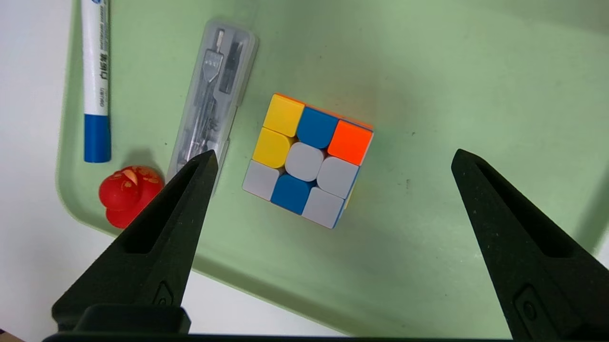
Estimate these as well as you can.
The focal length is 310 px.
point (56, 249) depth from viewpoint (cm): 27.8
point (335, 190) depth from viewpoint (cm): 16.3
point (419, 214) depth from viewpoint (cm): 20.6
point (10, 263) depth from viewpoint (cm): 29.3
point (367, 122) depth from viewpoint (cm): 20.7
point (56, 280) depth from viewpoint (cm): 28.3
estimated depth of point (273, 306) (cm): 24.3
